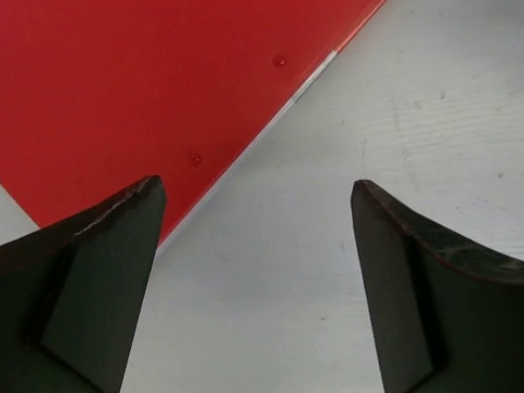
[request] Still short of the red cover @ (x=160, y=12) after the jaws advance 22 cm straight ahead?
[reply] No.
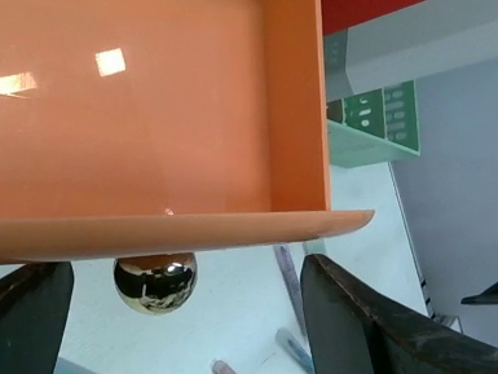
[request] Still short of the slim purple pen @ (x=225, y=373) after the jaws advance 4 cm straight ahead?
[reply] Yes.
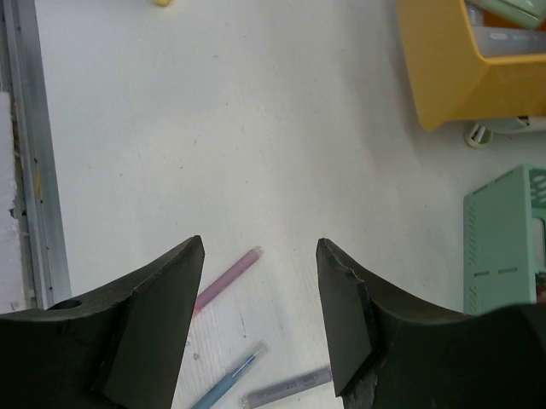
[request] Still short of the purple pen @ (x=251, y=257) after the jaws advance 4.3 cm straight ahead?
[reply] Yes.
